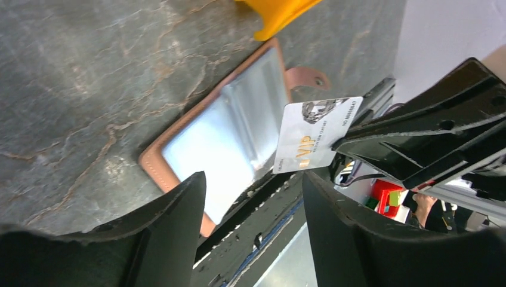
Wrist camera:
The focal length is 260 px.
Prompt: If the gripper's fingertips can go 6.1 cm, is the yellow bin at x=278, y=11 too far away to reach in a straight line?
A) No
B) Yes
Response: B

Prompt: If the thin card at x=317, y=121 moves to the left, does it get farther from the gripper?
A) Yes
B) No
Response: B

Prompt: Compared to the thin card at x=317, y=121, which way vertically is the yellow bin at x=278, y=11 in the image, down or up?
A) down
B) up
Response: B

